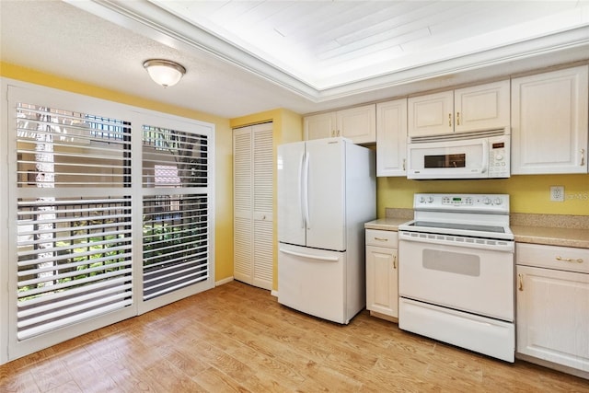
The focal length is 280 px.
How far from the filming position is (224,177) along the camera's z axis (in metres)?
3.76

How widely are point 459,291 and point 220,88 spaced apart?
2.73m

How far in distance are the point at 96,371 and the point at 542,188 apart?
3.84 m

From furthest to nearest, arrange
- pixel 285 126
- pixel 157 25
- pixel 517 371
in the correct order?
pixel 285 126 → pixel 517 371 → pixel 157 25

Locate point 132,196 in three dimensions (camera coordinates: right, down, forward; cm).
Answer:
(-164, 0, 281)

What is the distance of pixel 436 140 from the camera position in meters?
2.60

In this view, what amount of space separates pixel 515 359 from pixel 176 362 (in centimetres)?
257

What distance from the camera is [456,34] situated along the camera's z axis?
218 centimetres

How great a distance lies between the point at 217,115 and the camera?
11.9ft

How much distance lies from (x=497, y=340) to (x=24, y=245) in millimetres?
3679

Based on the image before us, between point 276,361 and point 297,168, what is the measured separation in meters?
1.71

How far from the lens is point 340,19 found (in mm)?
1965

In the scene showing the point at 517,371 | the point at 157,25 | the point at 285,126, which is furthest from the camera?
the point at 285,126

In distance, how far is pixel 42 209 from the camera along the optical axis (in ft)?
7.44

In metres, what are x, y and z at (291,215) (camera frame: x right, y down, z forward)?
(-0.03, 0.20, 2.94)

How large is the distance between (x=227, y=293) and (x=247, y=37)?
2.80 metres

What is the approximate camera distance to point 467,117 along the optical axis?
2.47 m

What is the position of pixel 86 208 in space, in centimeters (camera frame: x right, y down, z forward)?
(-187, 11, 251)

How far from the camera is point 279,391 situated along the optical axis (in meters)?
1.81

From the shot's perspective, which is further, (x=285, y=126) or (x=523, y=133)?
(x=285, y=126)

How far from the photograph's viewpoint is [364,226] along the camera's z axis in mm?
2807
